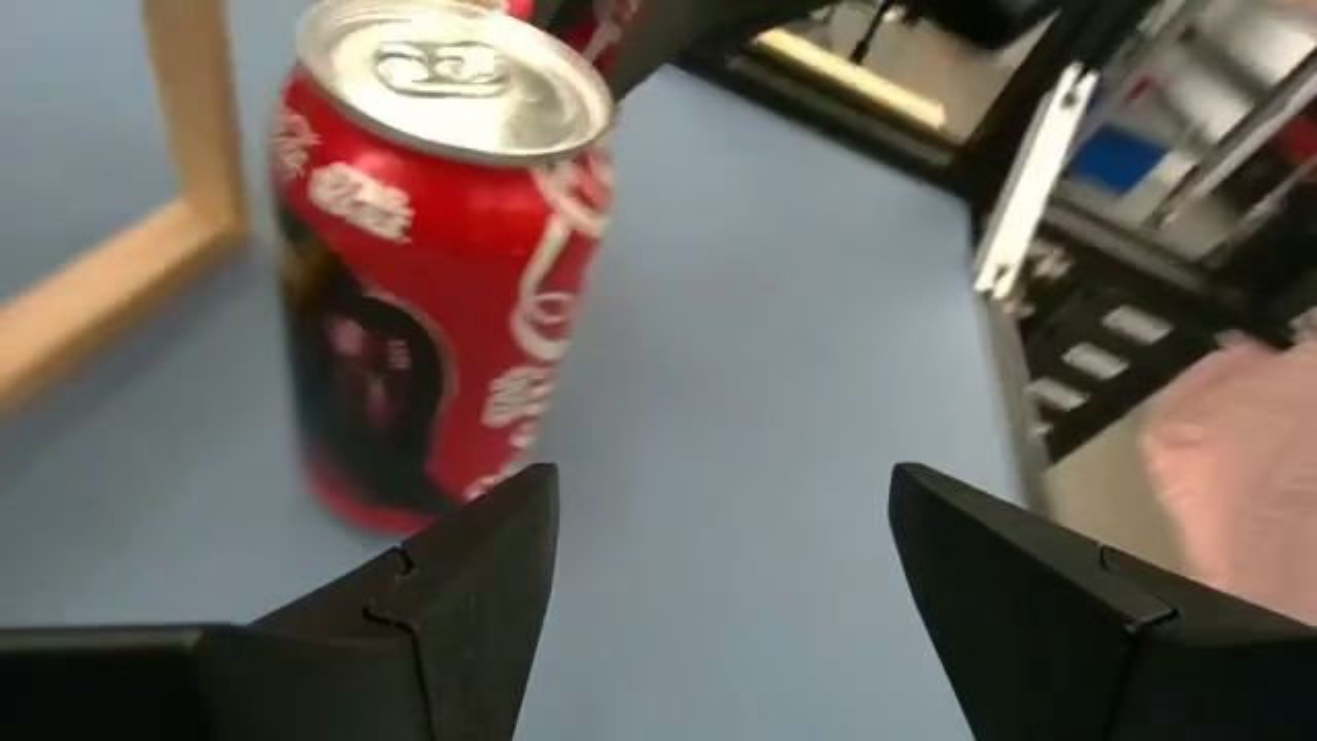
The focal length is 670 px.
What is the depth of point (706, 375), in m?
0.275
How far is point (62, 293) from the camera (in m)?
0.192
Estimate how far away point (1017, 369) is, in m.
0.360
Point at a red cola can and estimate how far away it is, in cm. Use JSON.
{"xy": [441, 175], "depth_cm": 11.7}
